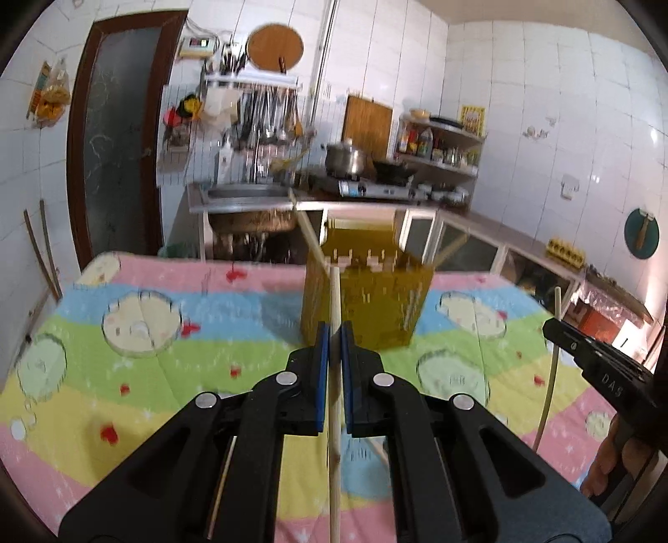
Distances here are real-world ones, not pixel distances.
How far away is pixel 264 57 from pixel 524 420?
1830 millimetres

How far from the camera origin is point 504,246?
1.276 m

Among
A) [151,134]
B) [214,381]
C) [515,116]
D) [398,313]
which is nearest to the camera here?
[214,381]

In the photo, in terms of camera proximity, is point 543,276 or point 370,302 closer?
point 370,302

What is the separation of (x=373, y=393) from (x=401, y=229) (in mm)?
1564

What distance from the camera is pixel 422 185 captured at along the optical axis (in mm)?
2122

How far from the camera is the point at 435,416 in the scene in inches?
2.61

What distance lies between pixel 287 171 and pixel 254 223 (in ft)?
1.859

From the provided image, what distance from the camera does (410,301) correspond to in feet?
1.063

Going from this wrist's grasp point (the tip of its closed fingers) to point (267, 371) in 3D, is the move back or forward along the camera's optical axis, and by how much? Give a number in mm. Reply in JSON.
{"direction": "forward", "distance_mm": 153}

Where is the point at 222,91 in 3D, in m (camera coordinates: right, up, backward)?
(-0.577, 0.901, -1.020)

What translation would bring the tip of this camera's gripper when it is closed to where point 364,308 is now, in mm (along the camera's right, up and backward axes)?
(37, -16, -173)

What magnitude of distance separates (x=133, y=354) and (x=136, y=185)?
4.451 feet

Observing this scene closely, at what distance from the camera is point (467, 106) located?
1.769 m

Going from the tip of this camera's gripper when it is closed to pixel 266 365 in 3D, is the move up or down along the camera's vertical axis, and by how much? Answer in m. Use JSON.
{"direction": "down", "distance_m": 0.087}

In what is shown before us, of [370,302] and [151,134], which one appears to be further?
[151,134]

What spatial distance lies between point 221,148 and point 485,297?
4.761ft

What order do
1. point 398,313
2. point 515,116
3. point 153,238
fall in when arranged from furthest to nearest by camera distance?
point 515,116 > point 153,238 > point 398,313

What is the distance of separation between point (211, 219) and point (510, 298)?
1122mm

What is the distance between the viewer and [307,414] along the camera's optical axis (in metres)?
0.066

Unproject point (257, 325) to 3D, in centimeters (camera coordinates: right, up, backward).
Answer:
(-10.9, -8.5, -35.2)

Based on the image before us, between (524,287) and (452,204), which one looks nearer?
(524,287)

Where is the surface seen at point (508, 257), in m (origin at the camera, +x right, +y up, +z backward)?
(1.050, 0.051, -1.300)

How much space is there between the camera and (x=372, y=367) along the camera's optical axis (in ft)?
0.286

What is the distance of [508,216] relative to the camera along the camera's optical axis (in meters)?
1.701

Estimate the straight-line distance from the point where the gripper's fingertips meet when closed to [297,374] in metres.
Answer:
0.050

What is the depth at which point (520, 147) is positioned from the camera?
1.478 m
